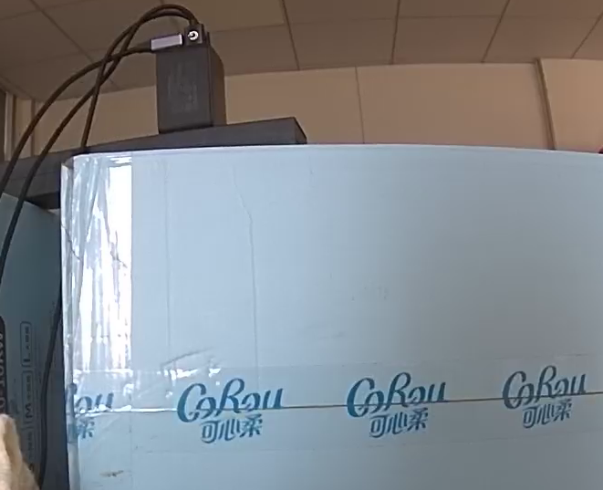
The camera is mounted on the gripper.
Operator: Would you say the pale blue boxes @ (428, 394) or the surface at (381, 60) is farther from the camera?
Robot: The surface at (381, 60).
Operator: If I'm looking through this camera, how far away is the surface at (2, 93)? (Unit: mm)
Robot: 4098 mm.
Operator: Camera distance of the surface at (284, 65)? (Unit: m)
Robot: 4.213 m.
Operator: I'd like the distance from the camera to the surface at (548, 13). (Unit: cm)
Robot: 352.7 cm.
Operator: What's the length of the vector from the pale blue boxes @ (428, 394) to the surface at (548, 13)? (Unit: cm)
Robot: 372.7 cm.
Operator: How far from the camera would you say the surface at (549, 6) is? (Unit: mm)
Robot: 3440 mm.
